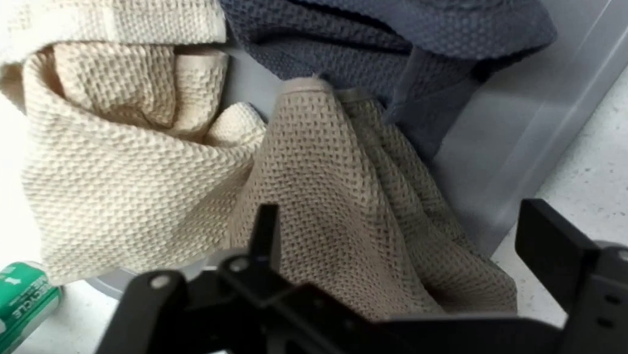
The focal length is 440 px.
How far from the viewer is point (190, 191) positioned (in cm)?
23.7

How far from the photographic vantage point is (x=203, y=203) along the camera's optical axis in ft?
0.81

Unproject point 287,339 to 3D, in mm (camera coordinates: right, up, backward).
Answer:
(-5, -33, -90)

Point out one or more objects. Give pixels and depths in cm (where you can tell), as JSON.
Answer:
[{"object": "gray tray", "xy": [530, 120], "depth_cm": 26.3}, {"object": "cream towel", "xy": [125, 167], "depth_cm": 22.9}, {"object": "brown towel", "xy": [341, 211]}, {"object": "dark blue towel", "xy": [384, 23]}]

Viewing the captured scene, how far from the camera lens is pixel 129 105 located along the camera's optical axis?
245mm

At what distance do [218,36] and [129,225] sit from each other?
4.64 inches

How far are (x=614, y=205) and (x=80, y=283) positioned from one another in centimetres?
42.7

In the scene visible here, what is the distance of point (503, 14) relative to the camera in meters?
0.15

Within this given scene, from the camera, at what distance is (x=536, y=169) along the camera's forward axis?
260mm

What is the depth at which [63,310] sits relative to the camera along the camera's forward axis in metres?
0.42

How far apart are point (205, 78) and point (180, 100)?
22 mm

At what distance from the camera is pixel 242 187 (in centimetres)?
24.7

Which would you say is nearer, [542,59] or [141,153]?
[141,153]

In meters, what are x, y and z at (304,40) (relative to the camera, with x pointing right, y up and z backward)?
(-0.006, 0.079, -0.256)

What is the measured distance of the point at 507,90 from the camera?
0.26m

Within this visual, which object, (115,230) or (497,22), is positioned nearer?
(497,22)

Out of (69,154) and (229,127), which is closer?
(69,154)

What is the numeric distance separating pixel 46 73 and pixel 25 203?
19.2 cm
